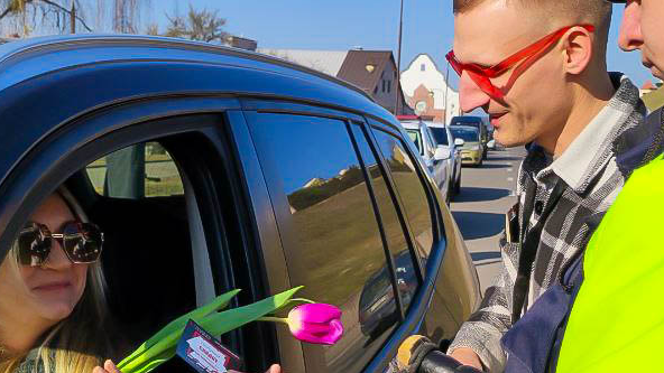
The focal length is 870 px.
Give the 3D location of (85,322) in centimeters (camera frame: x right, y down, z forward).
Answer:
(-53, 29, 185)

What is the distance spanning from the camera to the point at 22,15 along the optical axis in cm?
1976

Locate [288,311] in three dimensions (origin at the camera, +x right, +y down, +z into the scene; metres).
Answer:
(-0.09, 0.27, 1.87)

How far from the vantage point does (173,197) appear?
84.8 inches

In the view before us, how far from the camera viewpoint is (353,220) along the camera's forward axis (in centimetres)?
251

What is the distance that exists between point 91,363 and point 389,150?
1.68 m

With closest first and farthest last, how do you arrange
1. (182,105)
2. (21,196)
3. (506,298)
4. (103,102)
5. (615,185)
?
(21,196), (103,102), (182,105), (615,185), (506,298)

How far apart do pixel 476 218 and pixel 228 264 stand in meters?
14.7

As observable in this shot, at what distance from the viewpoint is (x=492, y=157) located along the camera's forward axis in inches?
1657

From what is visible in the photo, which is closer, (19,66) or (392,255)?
(19,66)

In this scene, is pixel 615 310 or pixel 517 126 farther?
pixel 517 126

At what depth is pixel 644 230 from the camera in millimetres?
857

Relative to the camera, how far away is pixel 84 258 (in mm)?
1717

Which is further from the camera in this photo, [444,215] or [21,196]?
[444,215]

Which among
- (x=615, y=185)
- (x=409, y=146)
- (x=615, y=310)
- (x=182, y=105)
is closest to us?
(x=615, y=310)

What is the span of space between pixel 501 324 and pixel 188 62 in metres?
1.38

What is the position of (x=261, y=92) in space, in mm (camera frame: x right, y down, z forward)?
(-161, -216, 1991)

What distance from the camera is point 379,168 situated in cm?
298

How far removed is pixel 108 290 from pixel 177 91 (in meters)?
0.66

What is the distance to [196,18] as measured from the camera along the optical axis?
4804 cm

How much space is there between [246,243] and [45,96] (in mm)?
670

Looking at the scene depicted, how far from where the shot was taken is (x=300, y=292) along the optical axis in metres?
1.93

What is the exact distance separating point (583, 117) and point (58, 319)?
156cm
